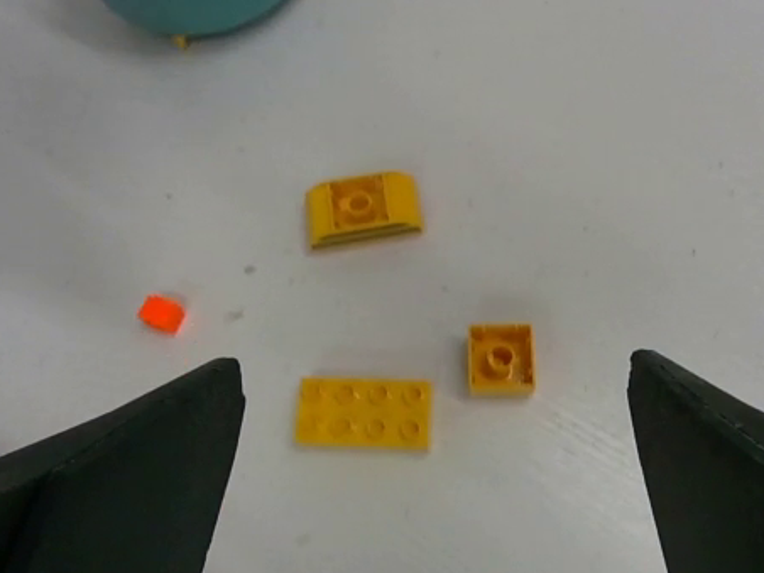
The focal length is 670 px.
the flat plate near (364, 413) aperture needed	3 centimeters
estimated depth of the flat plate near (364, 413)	32 centimeters
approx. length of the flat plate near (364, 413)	6 centimeters
